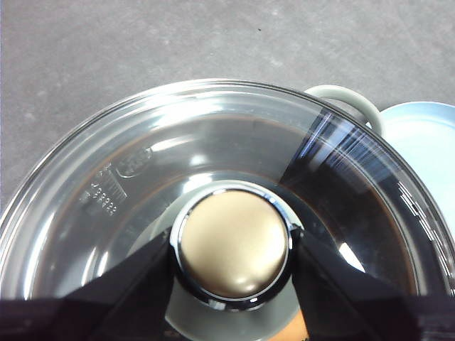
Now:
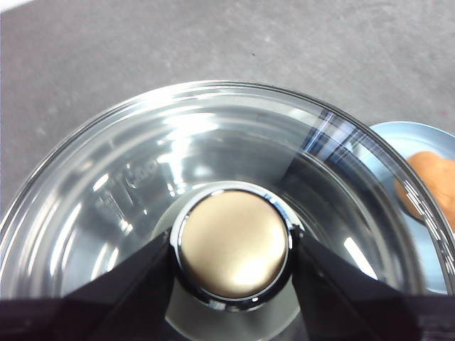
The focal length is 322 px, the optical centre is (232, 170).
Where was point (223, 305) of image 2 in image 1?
moved
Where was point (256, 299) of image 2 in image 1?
moved
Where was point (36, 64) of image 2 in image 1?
[24, 43]
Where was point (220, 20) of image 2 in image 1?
out of view
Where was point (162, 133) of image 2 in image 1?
[152, 116]
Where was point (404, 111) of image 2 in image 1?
[425, 91]
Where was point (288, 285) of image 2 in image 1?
moved
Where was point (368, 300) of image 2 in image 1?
on the gripper
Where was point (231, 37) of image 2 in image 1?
[235, 10]
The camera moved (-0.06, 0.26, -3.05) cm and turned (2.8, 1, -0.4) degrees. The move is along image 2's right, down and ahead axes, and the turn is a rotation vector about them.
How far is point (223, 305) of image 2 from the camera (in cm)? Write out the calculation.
In image 1: it moved, so can't triangulate
Depth by eye ≈ 10.2 cm
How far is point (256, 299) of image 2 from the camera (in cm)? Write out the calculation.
In image 1: it moved, so can't triangulate
Depth by eye ≈ 10.3 cm
